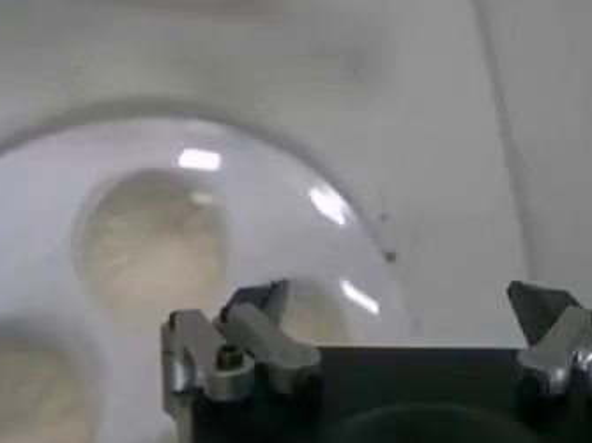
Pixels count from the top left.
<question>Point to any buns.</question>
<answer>[151, 244]</answer>
